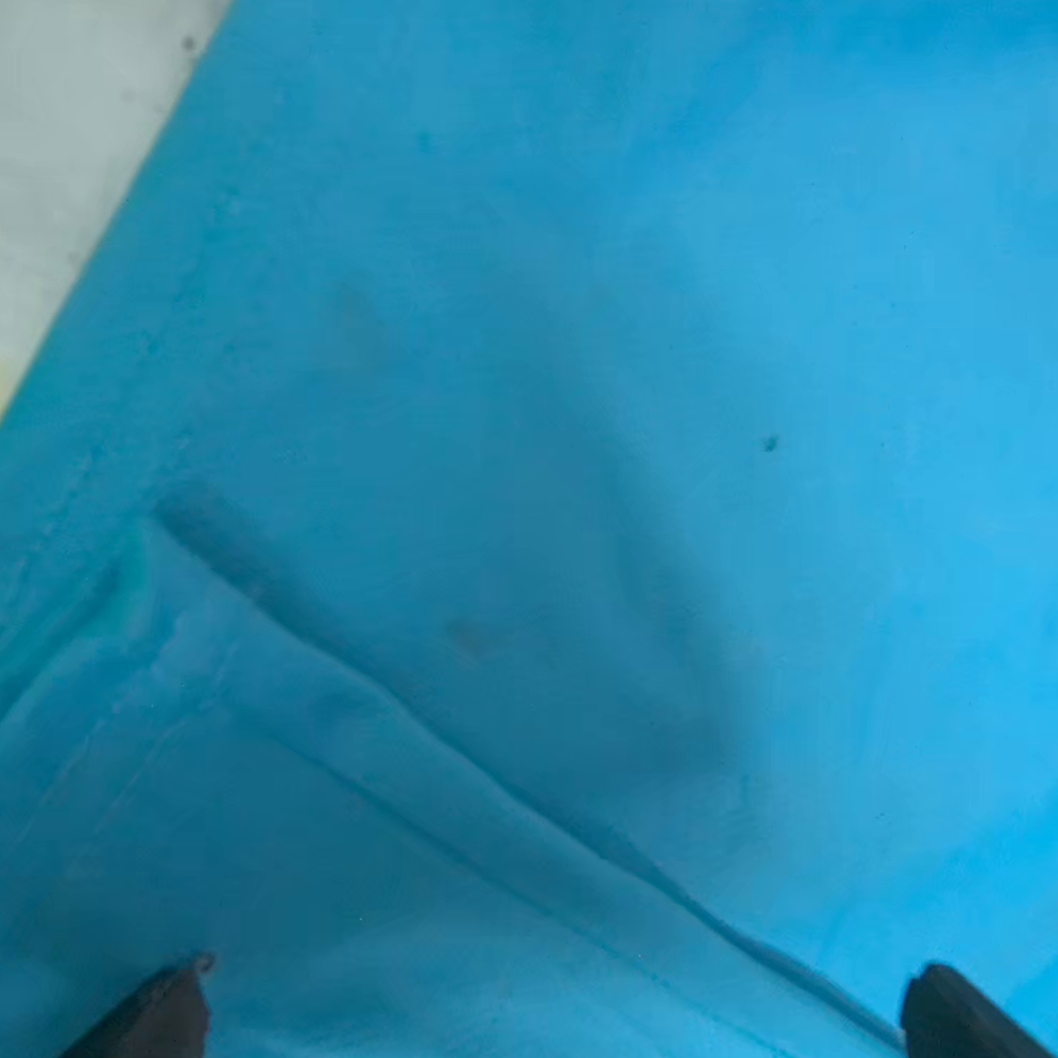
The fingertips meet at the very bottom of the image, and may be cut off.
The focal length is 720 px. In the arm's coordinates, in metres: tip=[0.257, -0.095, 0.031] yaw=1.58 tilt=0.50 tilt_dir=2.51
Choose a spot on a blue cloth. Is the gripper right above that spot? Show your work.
Blue cloth: at (771, 496)
Going straight down, the gripper lands at: (513, 949)
Gap right in the image: about 0.043 m
Gap up in the image: about 0.066 m
Image right, in the arm's axes = (cos(yaw), sin(yaw)) = (cos(1.58), sin(1.58)) = (-0.009, 1.000)
Image up, in the arm's axes = (-sin(yaw), cos(yaw)) = (-1.000, -0.009)
Move = gap right * image right + gap up * image up = 0.043 * (-0.009, 1.000) + 0.066 * (-1.000, -0.009) = (-0.066, 0.042) m
Goal = tip + move = (0.257, -0.095) + (-0.066, 0.042) = (0.191, -0.053) m
Length of the move = sqrt((-0.066)^2 + 0.042^2) = 0.078 m
Lined up (within 0.02 m)? 0.078 >= 0.02, so no
